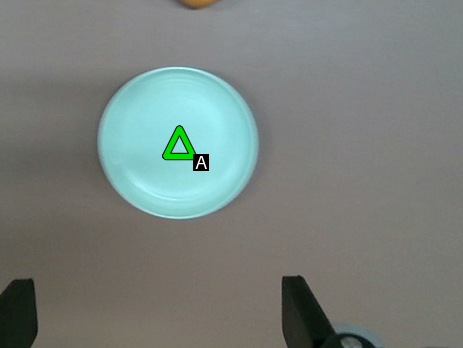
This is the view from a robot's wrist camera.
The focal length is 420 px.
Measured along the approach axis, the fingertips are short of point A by 0.390 metres.
